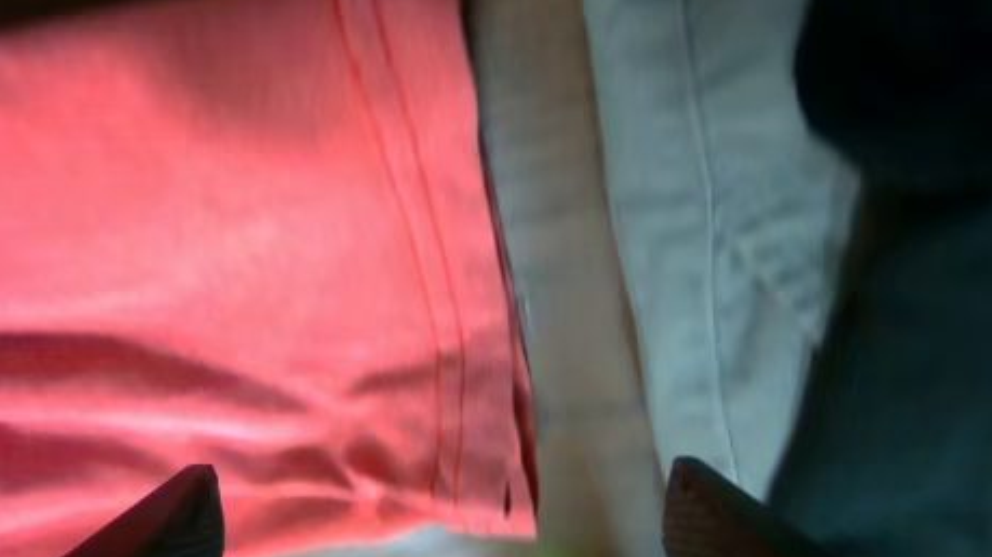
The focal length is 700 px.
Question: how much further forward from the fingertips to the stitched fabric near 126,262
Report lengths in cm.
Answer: Around 7.2 cm to go.

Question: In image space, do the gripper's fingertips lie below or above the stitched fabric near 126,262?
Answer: In the image, the gripper's fingertips are below the stitched fabric near 126,262.

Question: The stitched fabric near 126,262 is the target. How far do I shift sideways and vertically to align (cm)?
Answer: Translate 7.1 cm left and 0.5 cm up.

